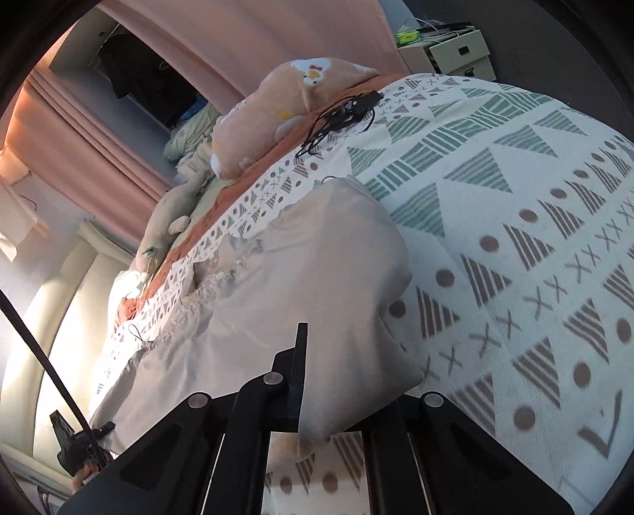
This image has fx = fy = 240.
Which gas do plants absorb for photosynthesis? Plants absorb carbon dioxide for photosynthesis.
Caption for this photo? A black gripper holds a pale cloth over a bed with a patterned sheet.
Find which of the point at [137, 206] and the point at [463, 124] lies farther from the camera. The point at [137, 206].
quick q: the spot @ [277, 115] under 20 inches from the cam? No.
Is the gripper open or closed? The gripper looks closed, with its jaws together around pale fabric.
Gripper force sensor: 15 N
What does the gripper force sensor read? The gripper force sensor reads 15 N.
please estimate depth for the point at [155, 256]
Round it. Roughly 41 inches.
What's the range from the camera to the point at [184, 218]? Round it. Roughly 42 inches.
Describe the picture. A black gripper pinches a light-coloured cloth above a bed with a geometric-patterned cover, with plush items, a dark cable and pink curtains behind it.
